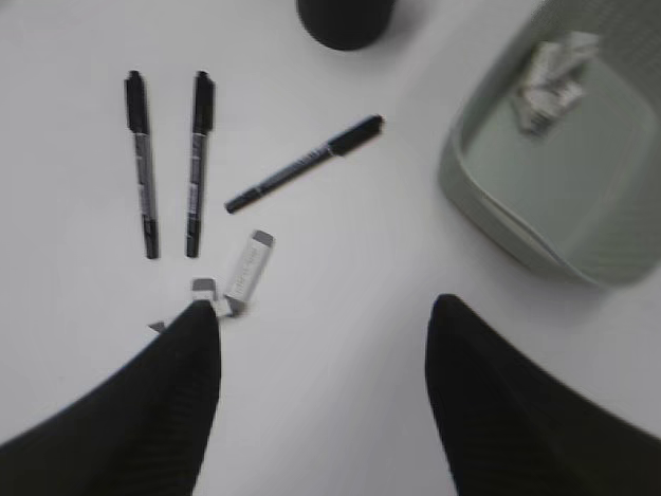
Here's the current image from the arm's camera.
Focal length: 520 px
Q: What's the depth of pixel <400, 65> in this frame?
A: 40.8 centimetres.
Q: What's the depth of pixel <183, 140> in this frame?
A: 39.1 centimetres.
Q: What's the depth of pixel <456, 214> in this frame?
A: 39.8 centimetres.
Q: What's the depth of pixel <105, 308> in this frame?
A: 37.6 centimetres.
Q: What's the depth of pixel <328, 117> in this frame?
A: 40.0 centimetres.
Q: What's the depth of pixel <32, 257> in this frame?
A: 37.7 centimetres.
